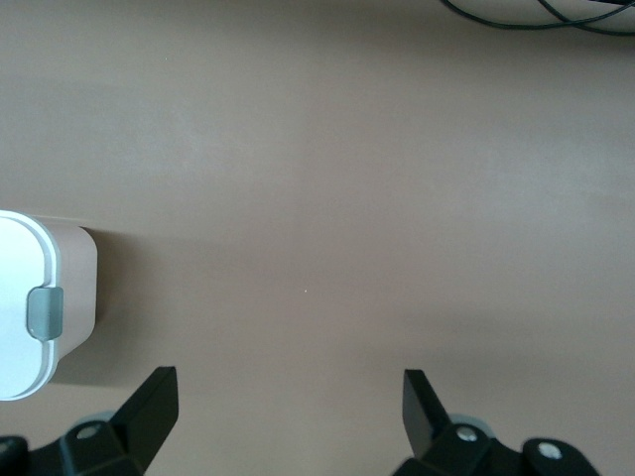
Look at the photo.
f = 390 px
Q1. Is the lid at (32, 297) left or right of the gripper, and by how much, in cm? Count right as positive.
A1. -33

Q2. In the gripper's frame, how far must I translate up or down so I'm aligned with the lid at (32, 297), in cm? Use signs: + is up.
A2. -4

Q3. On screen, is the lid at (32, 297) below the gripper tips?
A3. no

